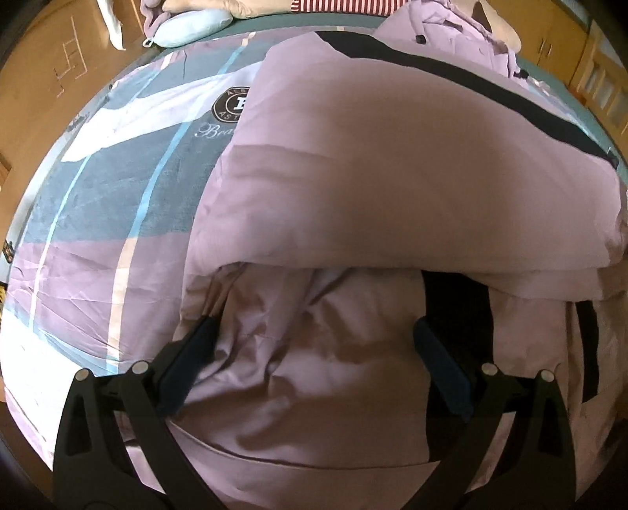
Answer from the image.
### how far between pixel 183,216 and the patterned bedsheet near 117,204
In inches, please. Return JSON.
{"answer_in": 4.0}

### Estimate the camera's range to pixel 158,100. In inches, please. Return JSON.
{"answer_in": 10.6}

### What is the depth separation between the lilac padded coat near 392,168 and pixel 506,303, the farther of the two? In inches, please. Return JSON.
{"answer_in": 0.9}

